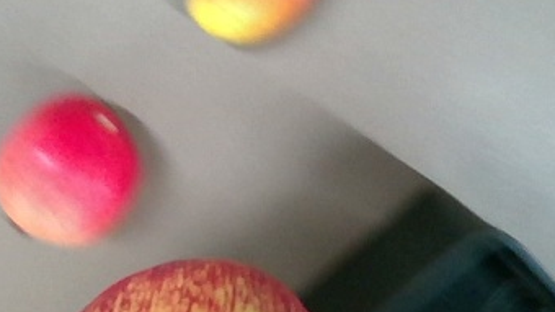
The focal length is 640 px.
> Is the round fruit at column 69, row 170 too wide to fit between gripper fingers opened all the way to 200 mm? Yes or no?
No
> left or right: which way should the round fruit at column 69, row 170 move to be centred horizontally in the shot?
Right
